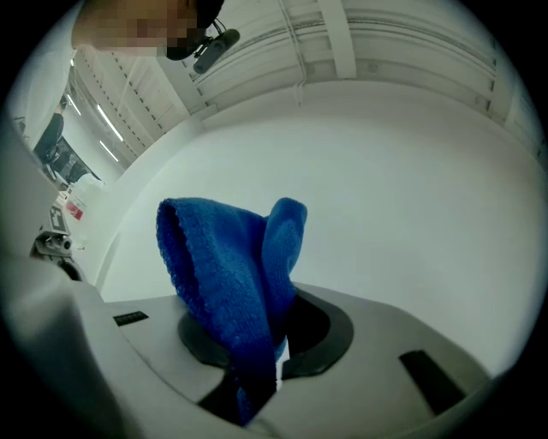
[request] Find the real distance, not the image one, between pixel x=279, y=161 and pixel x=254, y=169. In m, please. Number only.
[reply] 0.087
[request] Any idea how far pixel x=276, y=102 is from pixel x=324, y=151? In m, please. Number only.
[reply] 0.977
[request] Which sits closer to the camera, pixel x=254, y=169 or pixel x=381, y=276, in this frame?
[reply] pixel x=381, y=276
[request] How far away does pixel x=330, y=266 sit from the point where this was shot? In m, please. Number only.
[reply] 0.172
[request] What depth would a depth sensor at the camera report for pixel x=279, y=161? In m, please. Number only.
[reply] 0.392
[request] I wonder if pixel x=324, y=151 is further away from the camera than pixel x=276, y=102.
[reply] no
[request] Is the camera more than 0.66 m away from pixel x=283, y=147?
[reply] no
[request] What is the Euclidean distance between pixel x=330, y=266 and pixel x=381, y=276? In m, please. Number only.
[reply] 0.073
